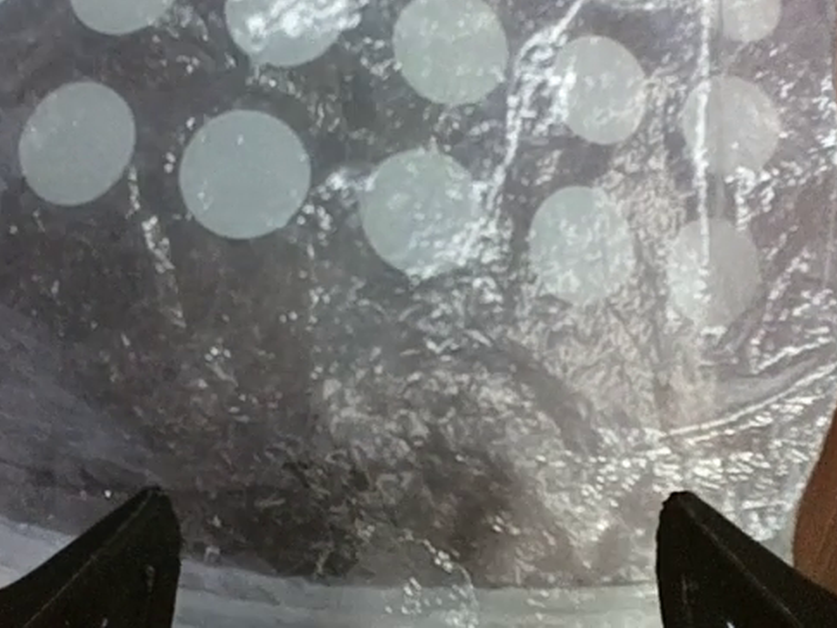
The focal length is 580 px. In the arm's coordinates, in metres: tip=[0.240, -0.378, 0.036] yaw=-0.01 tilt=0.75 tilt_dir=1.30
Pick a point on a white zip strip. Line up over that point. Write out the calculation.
White zip strip: at (275, 585)
Going straight down, the gripper lands at: (389, 507)
Offset right in the picture ~ -0.025 m
Offset up in the picture ~ -0.018 m
Picture right, in the arm's axes = (cos(yaw), sin(yaw)) = (cos(-0.01), sin(-0.01)) = (1.000, -0.010)
Picture up, in the arm's axes = (-sin(yaw), cos(yaw)) = (0.010, 1.000)
Move = offset right * picture right + offset up * picture up = -0.025 * (1.000, -0.010) + (-0.018) * (0.010, 1.000) = (-0.025, -0.018) m
Goal = tip + move = (0.240, -0.378) + (-0.025, -0.018) = (0.215, -0.396) m
Length of the move = sqrt((-0.025)**2 + (-0.018)**2) = 0.031 m
Lined up already (within 0.02 m)? 0.031 >= 0.02, so no
